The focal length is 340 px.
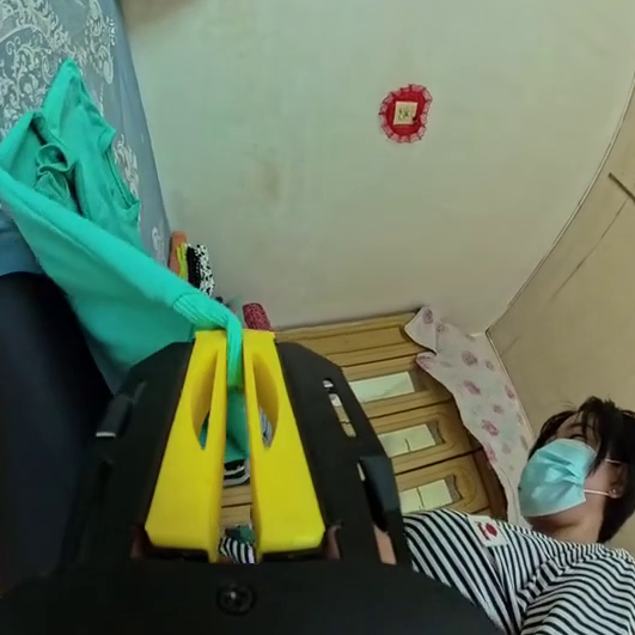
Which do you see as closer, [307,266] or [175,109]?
[175,109]

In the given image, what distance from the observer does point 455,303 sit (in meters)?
3.593

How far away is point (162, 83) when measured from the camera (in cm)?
125.7

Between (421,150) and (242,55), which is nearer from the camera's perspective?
(242,55)

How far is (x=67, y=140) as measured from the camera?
48.5 cm

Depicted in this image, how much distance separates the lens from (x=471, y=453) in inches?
104.79

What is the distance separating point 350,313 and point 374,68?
2150mm

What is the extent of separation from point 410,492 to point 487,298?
234.5 centimetres

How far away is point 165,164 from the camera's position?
5.217 feet

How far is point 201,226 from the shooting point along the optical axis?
6.538 ft

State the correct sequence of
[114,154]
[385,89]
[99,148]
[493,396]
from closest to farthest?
[99,148]
[114,154]
[385,89]
[493,396]

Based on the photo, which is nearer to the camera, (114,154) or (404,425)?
(114,154)

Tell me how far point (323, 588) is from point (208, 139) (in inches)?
74.89

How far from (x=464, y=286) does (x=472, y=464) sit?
5.614ft

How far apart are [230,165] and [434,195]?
145.2 centimetres

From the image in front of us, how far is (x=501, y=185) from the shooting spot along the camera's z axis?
2405 millimetres

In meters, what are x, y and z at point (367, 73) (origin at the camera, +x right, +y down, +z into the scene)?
(0.332, -1.271, 1.532)

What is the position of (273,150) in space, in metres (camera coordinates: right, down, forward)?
(-0.209, -0.938, 1.750)

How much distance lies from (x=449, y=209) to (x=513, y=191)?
0.656 metres

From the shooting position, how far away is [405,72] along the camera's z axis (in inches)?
61.73

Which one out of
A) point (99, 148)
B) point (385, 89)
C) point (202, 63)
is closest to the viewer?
point (99, 148)

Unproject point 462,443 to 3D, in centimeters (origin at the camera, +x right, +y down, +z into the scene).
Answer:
(129.7, 103.5, 270.0)

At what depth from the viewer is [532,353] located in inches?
145.61
